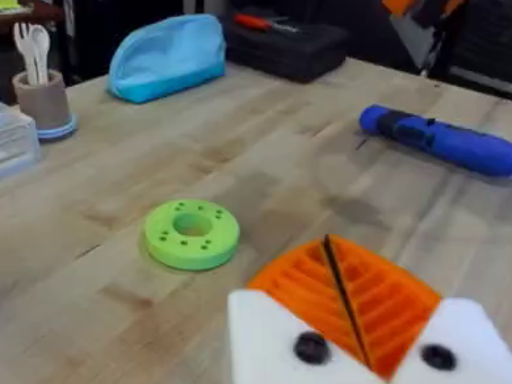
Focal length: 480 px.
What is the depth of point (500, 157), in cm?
56.5
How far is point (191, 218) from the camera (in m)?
0.461
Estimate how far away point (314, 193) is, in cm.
53.9
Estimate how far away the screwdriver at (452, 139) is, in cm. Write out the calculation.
Actual span ≈ 4.2 cm
Edge pixels: (446, 160), (457, 126)
Span in pixels = √((457 - 446)² + (160 - 126)²) = 36 px
Distance = focal length · actual span / span in pixels = 480 · 4.2 / 36 = 56.0 cm
